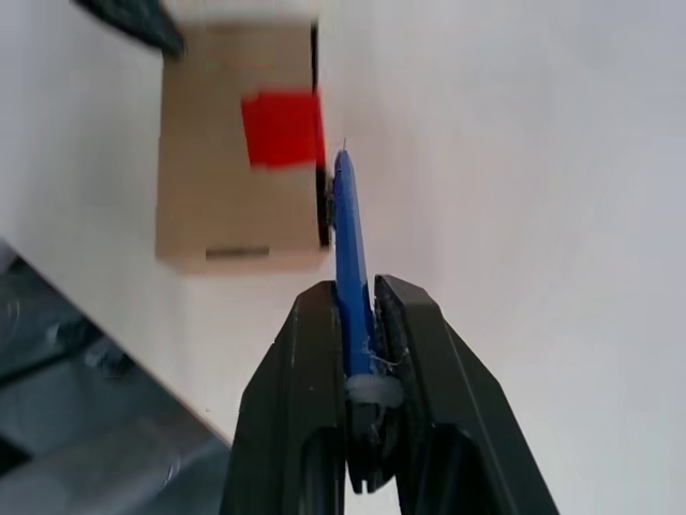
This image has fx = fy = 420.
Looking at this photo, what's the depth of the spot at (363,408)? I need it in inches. 2.6
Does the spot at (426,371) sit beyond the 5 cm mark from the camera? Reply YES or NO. YES
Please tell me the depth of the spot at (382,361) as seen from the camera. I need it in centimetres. 7.2
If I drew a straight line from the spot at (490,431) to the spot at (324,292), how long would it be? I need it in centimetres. 4.1
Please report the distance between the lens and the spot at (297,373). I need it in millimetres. 63
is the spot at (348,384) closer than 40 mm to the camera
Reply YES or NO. NO
